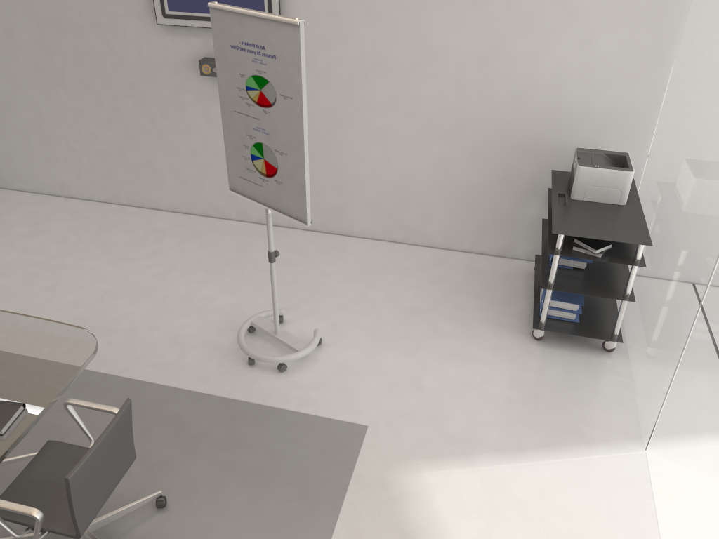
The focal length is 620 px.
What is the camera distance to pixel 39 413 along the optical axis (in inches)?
103

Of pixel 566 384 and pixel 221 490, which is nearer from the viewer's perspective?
pixel 221 490

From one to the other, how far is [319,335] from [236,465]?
106 centimetres

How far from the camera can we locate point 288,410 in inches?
143

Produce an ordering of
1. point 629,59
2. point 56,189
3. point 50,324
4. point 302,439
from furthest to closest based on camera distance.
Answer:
point 56,189 > point 629,59 > point 302,439 > point 50,324

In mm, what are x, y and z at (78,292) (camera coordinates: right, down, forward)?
(-2094, 170, 4636)

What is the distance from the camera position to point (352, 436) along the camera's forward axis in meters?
3.48

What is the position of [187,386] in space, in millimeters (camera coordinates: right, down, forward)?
(-1053, 714, 3805)

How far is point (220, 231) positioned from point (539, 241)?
2.69 metres

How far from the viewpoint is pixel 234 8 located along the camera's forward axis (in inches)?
121

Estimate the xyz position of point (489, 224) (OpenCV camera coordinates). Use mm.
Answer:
(1048, -365, 5012)

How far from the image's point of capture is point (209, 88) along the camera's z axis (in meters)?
5.01

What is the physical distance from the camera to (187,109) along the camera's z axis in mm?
5156

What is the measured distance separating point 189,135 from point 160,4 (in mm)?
1041

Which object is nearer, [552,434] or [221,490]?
[221,490]

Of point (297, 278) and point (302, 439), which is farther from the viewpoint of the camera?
point (297, 278)

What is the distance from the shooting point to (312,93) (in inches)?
190

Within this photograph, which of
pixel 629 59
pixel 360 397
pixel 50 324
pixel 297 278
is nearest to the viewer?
pixel 50 324

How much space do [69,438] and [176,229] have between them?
94.3 inches

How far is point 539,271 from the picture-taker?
471cm

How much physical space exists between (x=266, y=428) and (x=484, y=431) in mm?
1236

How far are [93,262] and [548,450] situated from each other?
3686 millimetres

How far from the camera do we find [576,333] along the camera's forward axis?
13.4 ft
